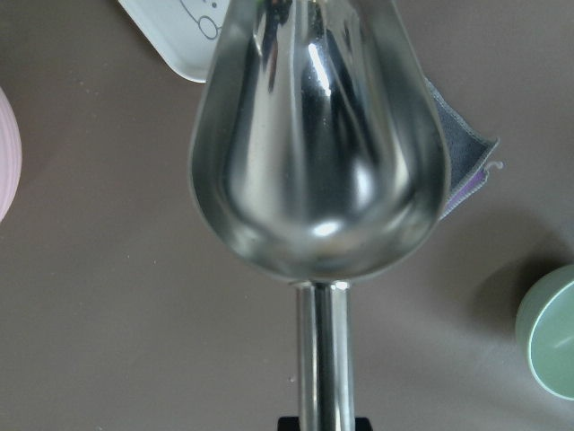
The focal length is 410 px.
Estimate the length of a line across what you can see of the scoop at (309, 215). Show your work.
Real size ~ 7.4 cm
Edges: (204, 215), (439, 215)
Apparent size = 439 - 204 = 235 px
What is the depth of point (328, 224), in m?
0.11
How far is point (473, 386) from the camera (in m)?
0.43
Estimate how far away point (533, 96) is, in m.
0.36
